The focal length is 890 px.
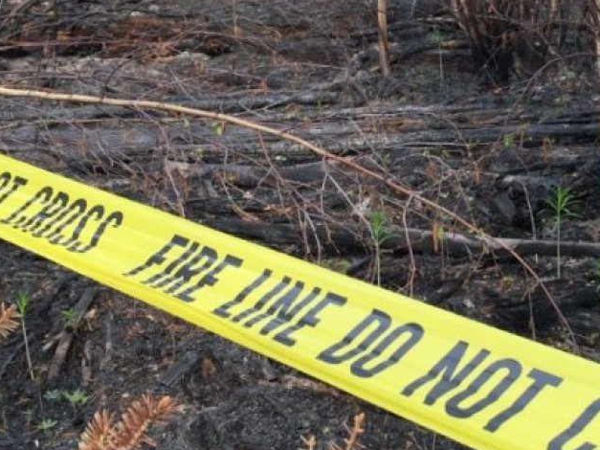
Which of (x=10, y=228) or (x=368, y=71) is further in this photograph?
(x=368, y=71)

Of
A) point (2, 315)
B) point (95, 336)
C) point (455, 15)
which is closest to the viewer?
point (2, 315)

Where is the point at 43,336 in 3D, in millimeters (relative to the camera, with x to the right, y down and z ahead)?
(-1216, 529, 4248)

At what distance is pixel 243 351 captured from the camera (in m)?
4.03

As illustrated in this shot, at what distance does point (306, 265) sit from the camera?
2.95 m

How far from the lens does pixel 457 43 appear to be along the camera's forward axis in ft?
27.3

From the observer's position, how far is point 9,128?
4.65 meters

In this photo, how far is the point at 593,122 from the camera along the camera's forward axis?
593 centimetres

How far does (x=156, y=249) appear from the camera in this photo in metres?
3.23

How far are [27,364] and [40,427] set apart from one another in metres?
0.45

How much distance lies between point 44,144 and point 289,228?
1457mm

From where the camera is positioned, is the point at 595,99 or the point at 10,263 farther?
the point at 595,99

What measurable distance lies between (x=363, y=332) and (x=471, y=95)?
487 cm

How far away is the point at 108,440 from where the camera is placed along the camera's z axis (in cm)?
128

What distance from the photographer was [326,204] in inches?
196

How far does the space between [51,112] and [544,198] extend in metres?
2.78

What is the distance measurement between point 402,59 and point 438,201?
11.9 ft

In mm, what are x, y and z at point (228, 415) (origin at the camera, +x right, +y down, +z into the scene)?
(-291, 771, 3647)

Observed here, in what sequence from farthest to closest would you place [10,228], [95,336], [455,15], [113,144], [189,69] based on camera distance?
[455,15] → [189,69] → [113,144] → [95,336] → [10,228]

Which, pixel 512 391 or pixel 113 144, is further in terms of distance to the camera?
pixel 113 144

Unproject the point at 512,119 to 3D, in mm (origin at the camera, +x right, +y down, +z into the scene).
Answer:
(1445, -720, 6080)

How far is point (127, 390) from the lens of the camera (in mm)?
3856

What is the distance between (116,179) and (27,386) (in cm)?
173
